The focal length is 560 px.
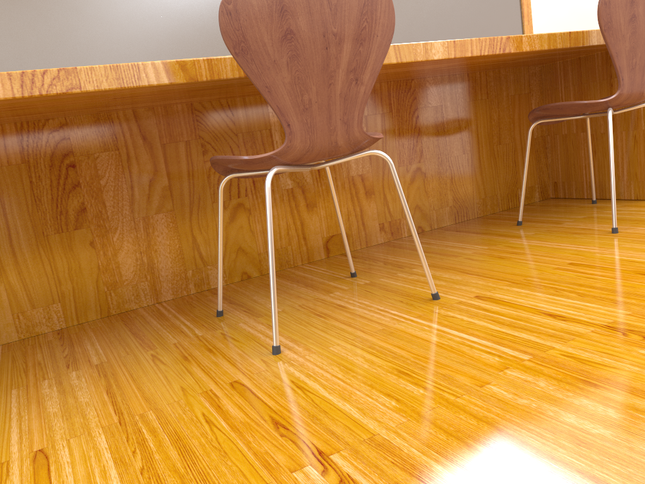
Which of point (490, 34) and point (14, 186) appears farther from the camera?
point (490, 34)

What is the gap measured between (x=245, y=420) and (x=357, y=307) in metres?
0.52

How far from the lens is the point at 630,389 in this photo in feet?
2.52

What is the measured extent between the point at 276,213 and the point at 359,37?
2.54 feet

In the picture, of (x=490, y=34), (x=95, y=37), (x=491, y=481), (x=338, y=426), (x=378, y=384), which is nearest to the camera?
(x=491, y=481)

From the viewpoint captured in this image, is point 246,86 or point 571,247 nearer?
point 246,86

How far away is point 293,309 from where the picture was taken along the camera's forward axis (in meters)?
1.38

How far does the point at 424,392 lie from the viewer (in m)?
0.85

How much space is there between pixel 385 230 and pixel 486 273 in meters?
0.62

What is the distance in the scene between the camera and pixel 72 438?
2.88 ft

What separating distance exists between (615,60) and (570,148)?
0.70 m

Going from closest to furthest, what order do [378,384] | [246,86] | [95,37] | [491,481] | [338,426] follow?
[491,481] → [338,426] → [378,384] → [246,86] → [95,37]

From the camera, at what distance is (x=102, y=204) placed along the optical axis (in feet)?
5.08

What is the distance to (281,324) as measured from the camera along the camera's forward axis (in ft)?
4.19

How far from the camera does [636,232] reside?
161 centimetres

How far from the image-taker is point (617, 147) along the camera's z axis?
2095 mm

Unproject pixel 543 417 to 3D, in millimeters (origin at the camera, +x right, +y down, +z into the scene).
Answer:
(291, 230, 734)

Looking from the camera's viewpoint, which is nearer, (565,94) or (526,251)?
(526,251)

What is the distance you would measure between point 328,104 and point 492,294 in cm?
56

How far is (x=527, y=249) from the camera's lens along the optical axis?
1.60 m

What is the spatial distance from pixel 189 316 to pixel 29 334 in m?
0.44

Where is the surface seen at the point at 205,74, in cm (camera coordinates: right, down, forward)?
(-25, -36, 120)

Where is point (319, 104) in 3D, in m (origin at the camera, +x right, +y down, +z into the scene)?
(-0.01, -0.28, 1.13)
